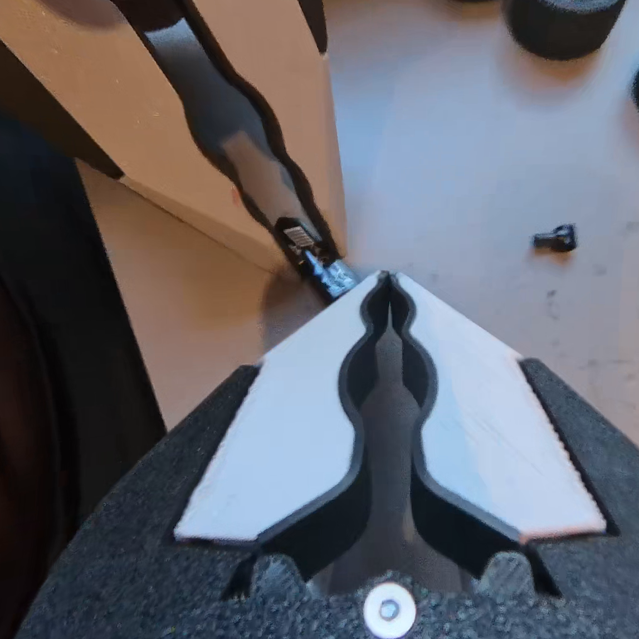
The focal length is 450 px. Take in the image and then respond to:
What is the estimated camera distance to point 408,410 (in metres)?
0.153

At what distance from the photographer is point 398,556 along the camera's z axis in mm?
142

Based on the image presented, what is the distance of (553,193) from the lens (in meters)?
0.161

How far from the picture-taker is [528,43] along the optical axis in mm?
174

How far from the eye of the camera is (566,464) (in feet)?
0.223

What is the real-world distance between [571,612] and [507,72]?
0.195 m

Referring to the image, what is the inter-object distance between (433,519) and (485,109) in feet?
0.543

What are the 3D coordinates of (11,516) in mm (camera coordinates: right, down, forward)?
(-132, 88, 225)

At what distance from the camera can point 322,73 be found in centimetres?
13.0

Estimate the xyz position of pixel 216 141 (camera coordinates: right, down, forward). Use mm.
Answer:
(-38, -73, 194)

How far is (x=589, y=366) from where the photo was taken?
143 millimetres

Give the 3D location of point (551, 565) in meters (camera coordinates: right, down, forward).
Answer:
(0.031, 0.033, 0.055)

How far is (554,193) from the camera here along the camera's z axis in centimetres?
16.1

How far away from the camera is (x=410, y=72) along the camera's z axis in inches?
7.28
